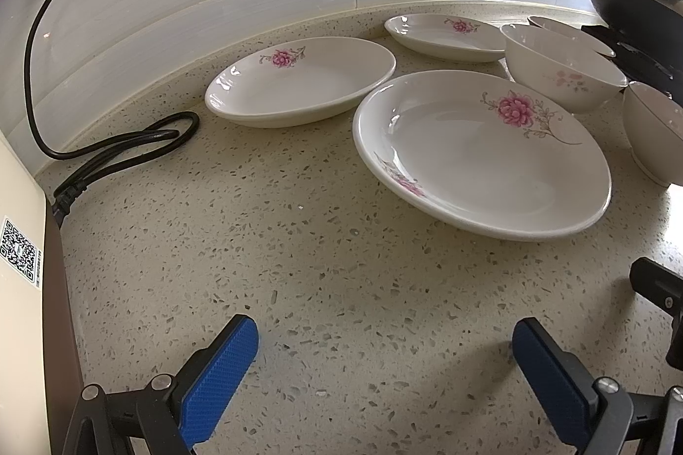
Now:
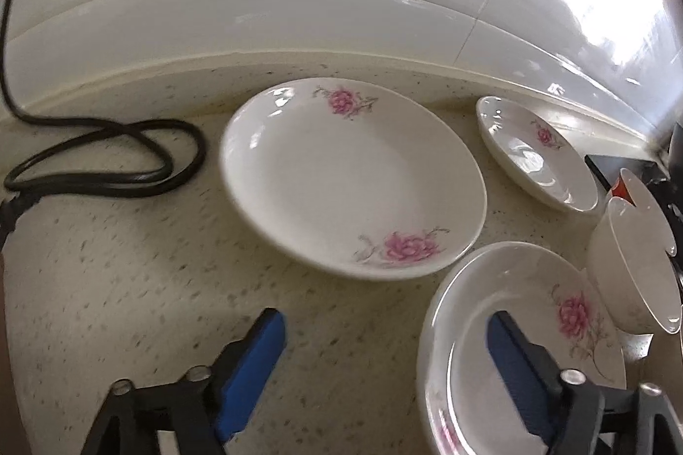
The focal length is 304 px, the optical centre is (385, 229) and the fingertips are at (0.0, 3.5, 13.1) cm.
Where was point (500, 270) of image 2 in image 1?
[420, 92]
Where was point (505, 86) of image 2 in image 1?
[407, 5]
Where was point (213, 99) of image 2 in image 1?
[193, 93]
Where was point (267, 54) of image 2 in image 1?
[220, 51]
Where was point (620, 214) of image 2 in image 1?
[516, 28]
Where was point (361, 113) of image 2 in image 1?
[298, 60]
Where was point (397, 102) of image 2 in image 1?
[319, 42]
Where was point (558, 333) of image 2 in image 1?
[506, 125]
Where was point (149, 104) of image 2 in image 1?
[150, 113]
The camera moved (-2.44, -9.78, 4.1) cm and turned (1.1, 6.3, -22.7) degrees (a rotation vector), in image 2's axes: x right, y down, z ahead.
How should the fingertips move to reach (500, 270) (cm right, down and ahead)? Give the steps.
In image 1: (420, 92)
Lens distortion: too large to triangulate
Depth by eye: about 15.2 cm
Right of the camera: about 6.1 cm
Down from the camera: about 2.1 cm
Offset = (right, down, depth) - fingertips = (6.1, 2.1, 15.2) - (0.0, 3.5, 13.1) = (6.1, -1.4, 2.1) cm
Would closing now pinch that exact spot? no
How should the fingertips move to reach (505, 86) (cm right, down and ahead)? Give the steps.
In image 1: (407, 5)
Lens distortion: too large to triangulate
Depth by eye: about 27.4 cm
Right of the camera: about 12.6 cm
Down from the camera: about -15.0 cm
Offset = (right, down, depth) - fingertips = (12.6, -15.0, 27.4) - (0.0, 3.5, 13.1) = (12.6, -18.5, 14.3) cm
Would closing now pinch that exact spot? no
